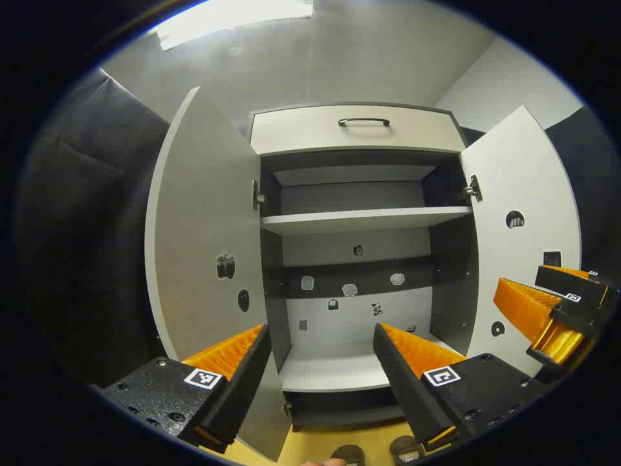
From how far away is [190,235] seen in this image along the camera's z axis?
0.598 ft

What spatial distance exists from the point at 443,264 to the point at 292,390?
56.0 cm

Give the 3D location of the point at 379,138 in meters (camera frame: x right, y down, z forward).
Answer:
(0.138, -0.222, 0.366)

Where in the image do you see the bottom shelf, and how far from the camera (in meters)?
(334, 372), 0.429 meters

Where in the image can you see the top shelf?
[359, 220]

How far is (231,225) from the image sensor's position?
277 mm

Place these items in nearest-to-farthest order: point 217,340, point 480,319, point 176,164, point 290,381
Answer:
point 176,164, point 217,340, point 480,319, point 290,381

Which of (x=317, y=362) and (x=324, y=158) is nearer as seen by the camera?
(x=324, y=158)

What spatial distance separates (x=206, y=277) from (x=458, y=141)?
22.15 inches

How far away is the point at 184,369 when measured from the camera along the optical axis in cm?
6.2

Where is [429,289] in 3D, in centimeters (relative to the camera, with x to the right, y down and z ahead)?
(38.8, 21.0, 57.6)

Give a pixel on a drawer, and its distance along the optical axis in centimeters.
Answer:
(356, 129), 37.3 centimeters

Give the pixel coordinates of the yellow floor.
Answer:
(321, 443)

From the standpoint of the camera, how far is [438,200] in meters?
0.504

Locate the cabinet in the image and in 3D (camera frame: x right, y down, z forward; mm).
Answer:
(359,259), at (149, 90, 606)

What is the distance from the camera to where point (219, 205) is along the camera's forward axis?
24.5 centimetres

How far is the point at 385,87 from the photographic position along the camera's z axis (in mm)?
1302

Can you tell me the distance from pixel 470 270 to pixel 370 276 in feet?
0.990

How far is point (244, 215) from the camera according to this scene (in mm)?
324

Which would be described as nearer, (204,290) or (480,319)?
(204,290)

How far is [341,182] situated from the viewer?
61.6 centimetres

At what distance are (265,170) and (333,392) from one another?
2.057 feet
